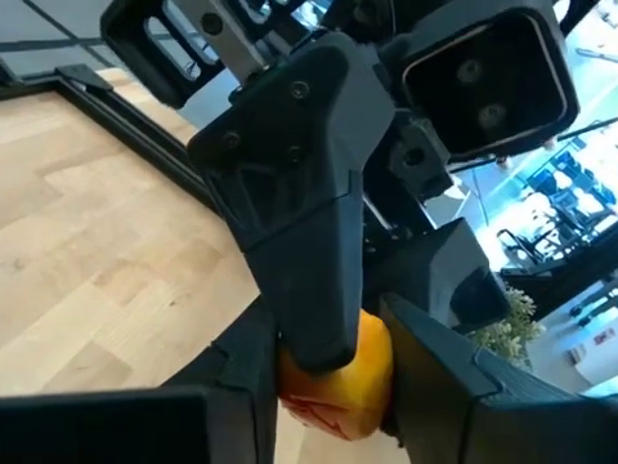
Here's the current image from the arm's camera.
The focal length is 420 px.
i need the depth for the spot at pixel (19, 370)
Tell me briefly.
In camera coordinates, the spot at pixel (19, 370) has a depth of 321 mm.

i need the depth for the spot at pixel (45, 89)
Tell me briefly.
In camera coordinates, the spot at pixel (45, 89) has a depth of 573 mm.

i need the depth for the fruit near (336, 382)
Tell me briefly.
In camera coordinates, the fruit near (336, 382) has a depth of 84 mm.

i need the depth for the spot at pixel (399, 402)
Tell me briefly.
In camera coordinates, the spot at pixel (399, 402) has a depth of 89 mm.

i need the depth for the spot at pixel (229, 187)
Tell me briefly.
In camera coordinates, the spot at pixel (229, 187) has a depth of 124 mm.

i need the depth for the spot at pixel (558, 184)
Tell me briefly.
In camera coordinates, the spot at pixel (558, 184) has a depth of 4712 mm.

